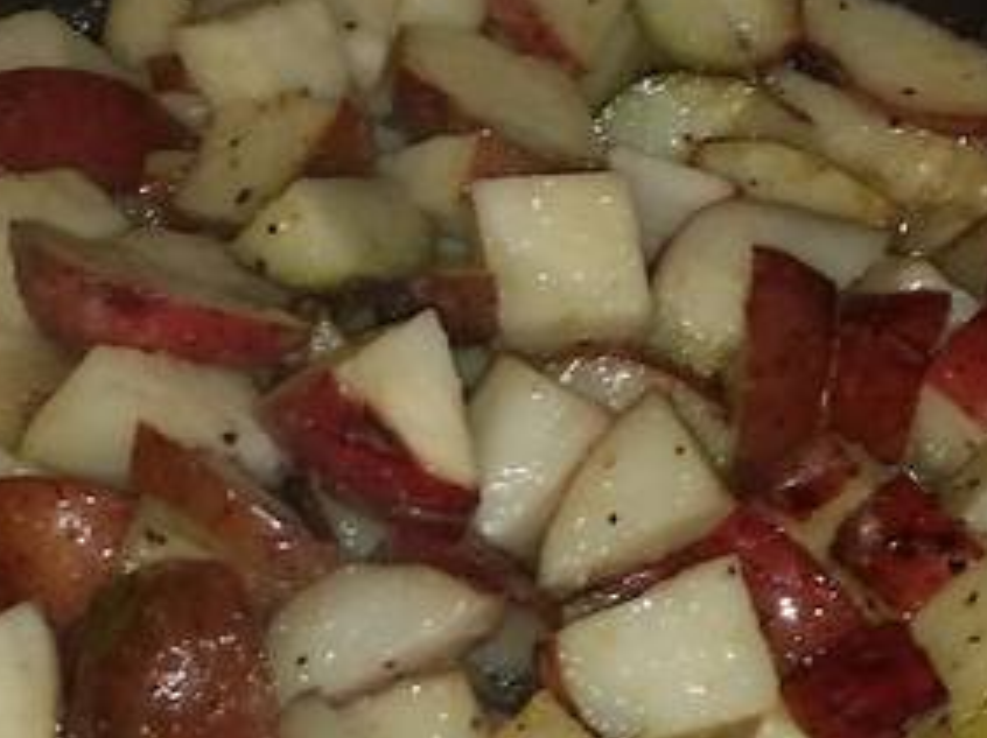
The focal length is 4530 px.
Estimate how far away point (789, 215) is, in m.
0.606
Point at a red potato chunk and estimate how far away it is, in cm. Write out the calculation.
Position in the image: (152, 299)
Edges: (15, 267), (306, 337)
Size in pixels = sqrt((306 - 15)**2 + (337 - 267)**2) = 299 px
True size ~ 3.8 cm
Depth = focal length * true size / size in pixels = 4530 * 3.8 / 299 = 57.6 cm
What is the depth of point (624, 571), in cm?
56.7
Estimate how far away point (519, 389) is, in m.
0.576
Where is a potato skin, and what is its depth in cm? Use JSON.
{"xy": [169, 690], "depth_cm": 53.3}
